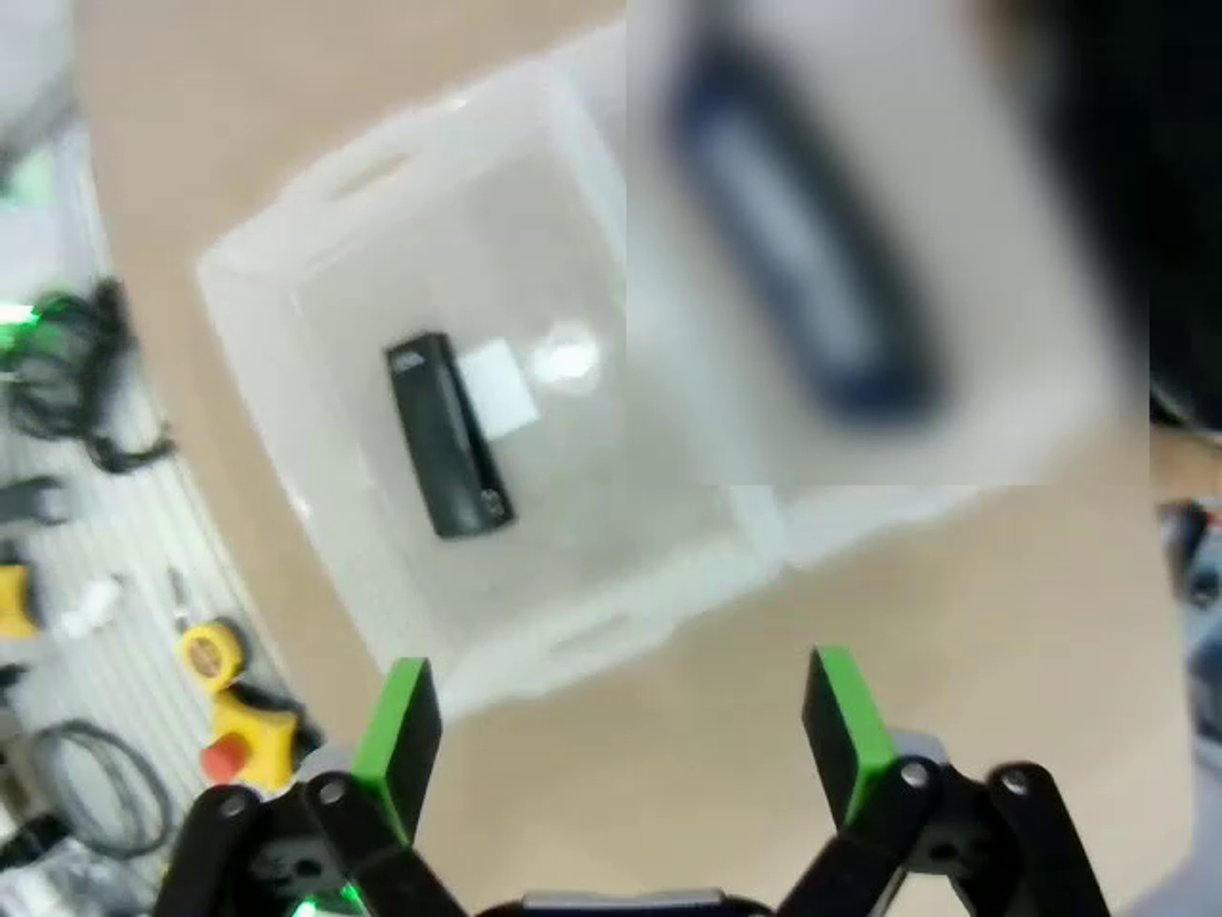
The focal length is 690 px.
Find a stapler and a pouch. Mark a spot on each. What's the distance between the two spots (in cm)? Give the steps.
Stapler: pixel (449, 459), depth ≈ 35.8 cm
Pouch: pixel (810, 247), depth ≈ 37.4 cm
Gap in the image plane ≈ 23.4 cm
Depth gap = 37.4 − 35.8 = 1.6 cm
Straight-line distance = √(gap in the image plane² + depth gap²) = √(23.4² + 1.6²) = 23.5 cm
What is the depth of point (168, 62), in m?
0.38
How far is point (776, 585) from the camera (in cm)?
40.3
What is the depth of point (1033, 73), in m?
0.35
